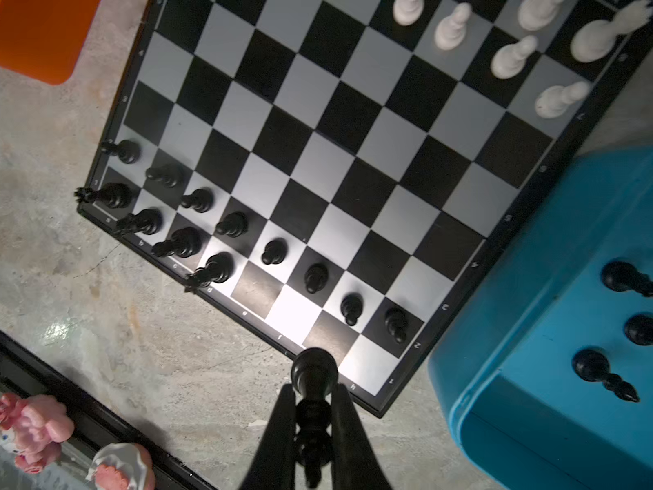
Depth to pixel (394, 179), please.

Roughly 17.9 centimeters.

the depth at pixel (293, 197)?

The depth is 18.7 centimeters.

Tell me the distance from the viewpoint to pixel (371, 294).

Maybe 19.3 centimeters.

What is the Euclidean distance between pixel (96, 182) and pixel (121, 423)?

Approximately 21.3 centimeters.

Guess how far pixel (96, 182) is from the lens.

The depth is 20.1 centimeters.

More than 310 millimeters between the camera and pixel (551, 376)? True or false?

false

